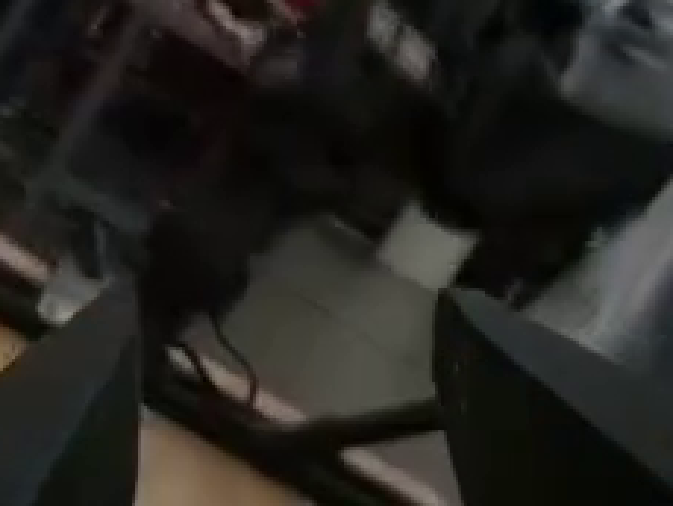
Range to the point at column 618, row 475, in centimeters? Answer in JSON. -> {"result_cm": 7.3}
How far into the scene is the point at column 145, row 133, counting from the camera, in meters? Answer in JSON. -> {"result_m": 3.405}
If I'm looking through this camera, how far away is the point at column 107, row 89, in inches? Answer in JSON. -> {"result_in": 104.0}
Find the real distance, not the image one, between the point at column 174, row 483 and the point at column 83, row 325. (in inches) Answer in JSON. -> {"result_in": 22.4}
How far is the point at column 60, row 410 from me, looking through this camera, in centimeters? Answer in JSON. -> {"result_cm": 7.5}
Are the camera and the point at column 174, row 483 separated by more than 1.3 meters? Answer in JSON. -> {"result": false}
